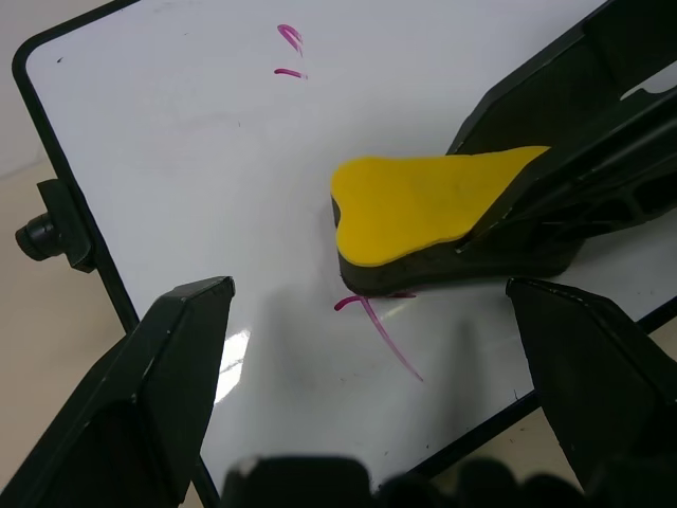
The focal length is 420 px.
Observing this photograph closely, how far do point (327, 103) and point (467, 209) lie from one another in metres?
0.070

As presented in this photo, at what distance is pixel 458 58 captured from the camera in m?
0.153

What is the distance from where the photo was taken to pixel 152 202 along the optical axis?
13.6 centimetres

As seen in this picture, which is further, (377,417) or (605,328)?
(377,417)

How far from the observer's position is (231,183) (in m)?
0.139

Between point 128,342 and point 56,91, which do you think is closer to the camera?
point 128,342

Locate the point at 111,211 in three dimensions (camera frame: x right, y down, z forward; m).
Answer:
(-0.074, -0.015, 0.135)

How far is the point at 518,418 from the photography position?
0.114 metres

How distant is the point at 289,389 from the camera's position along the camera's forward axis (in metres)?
0.119

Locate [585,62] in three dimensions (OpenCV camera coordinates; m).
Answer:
(0.062, -0.049, 0.104)

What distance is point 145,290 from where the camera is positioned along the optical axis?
0.128 meters

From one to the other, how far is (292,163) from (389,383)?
0.254ft

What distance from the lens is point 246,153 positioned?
142 millimetres

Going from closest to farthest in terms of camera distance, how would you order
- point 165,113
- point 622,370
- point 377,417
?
1. point 622,370
2. point 377,417
3. point 165,113

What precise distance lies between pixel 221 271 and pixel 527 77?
102 mm

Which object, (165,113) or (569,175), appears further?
(165,113)

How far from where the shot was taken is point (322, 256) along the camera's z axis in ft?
0.430

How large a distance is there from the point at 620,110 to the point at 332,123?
0.090 meters

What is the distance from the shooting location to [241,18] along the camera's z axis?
0.159 meters

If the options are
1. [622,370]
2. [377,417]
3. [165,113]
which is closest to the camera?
[622,370]

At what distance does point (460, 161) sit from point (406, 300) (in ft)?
0.141

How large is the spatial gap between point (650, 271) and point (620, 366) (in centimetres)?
7.0

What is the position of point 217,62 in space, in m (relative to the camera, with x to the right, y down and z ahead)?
(-0.045, -0.072, 0.153)
